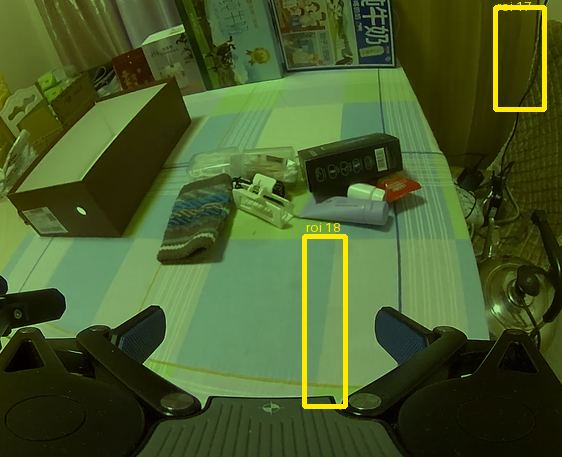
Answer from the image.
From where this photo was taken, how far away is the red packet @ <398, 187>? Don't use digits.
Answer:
Three hundred seventy-two millimetres
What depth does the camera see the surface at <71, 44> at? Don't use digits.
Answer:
One thousand four hundred ninety-one millimetres
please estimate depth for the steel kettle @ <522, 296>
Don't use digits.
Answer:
Three hundred eighty-nine millimetres
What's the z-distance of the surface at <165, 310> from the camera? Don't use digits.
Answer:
Three hundred forty-six millimetres
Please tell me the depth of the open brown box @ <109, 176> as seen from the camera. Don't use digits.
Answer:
Four hundred eighteen millimetres
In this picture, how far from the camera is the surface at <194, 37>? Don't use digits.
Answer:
Six hundred forty-seven millimetres
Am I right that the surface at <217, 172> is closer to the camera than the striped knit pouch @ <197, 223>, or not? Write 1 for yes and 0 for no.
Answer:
0
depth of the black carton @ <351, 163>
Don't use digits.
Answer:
Three hundred eighty-one millimetres
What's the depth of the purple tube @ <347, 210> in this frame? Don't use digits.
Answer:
Three hundred seventy-five millimetres
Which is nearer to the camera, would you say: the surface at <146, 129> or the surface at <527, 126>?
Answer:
The surface at <146, 129>
